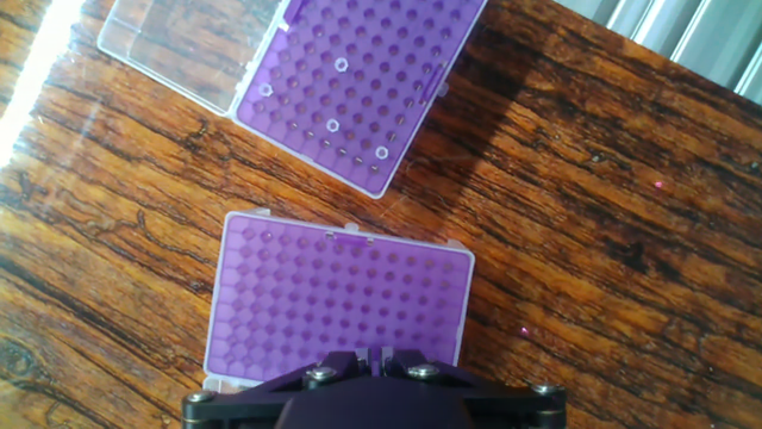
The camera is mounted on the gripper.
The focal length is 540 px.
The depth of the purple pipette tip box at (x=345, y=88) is twenty-five centimetres.
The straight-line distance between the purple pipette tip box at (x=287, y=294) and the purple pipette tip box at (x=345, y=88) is ten centimetres.
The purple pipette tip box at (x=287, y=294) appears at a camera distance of twenty-six centimetres.
